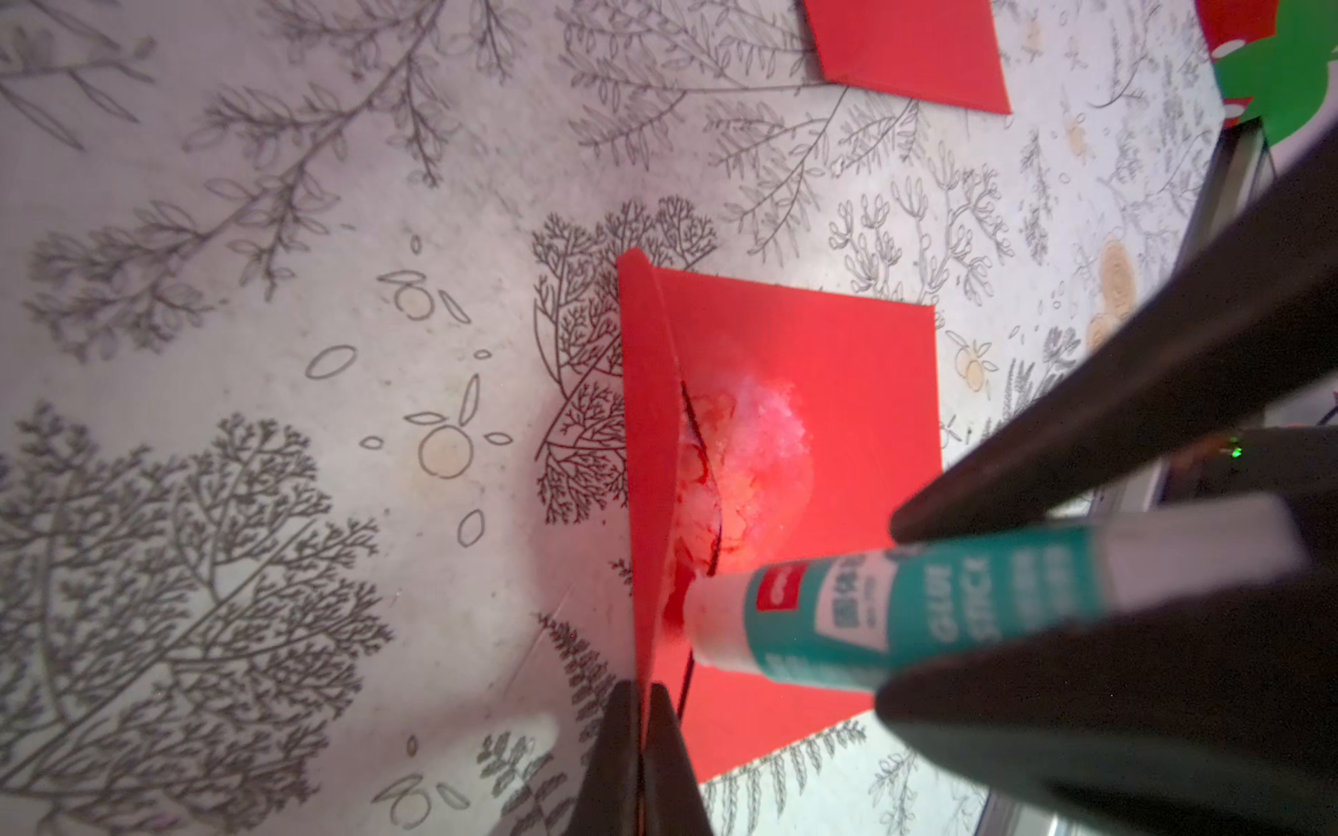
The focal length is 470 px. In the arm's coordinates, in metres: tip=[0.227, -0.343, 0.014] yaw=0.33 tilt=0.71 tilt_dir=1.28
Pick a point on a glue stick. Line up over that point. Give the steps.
Glue stick: at (829, 622)
Going straight down, the gripper lands at: (642, 688)
Offset right in the picture ≈ 0.007 m
Offset up in the picture ≈ 0.023 m
Picture right, in the arm's axes = (cos(yaw), sin(yaw)) = (cos(0.33), sin(0.33)) = (0.946, 0.324)
Picture up, in the arm's axes = (-sin(yaw), cos(yaw)) = (-0.324, 0.946)
Move = offset right × picture right + offset up × picture up = 0.007 × (0.946, 0.324) + 0.023 × (-0.324, 0.946) = (-0.001, 0.024) m
Goal = tip + move = (0.227, -0.343) + (-0.001, 0.024) = (0.226, -0.319) m
Length of the move = √((-0.001)² + 0.024²) = 0.024 m
Lined up already (within 0.02 m)? 0.024 ≥ 0.02, so no
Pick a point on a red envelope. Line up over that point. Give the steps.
Red envelope: at (843, 352)
Going straight down, the gripper lands at: (642, 688)
Offset right in the picture ≈ 0.061 m
Offset up in the picture ≈ 0.074 m
Picture right, in the arm's axes = (cos(yaw), sin(yaw)) = (cos(0.33), sin(0.33)) = (0.946, 0.324)
Picture up, in the arm's axes = (-sin(yaw), cos(yaw)) = (-0.324, 0.946)
Move = offset right × picture right + offset up × picture up = 0.061 × (0.946, 0.324) + 0.074 × (-0.324, 0.946) = (0.034, 0.090) m
Goal = tip + move = (0.227, -0.343) + (0.034, 0.090) = (0.261, -0.253) m
Length of the move = √(0.034² + 0.090²) = 0.096 m
Lined up already (within 0.02 m)? 0.096 ≥ 0.02, so no
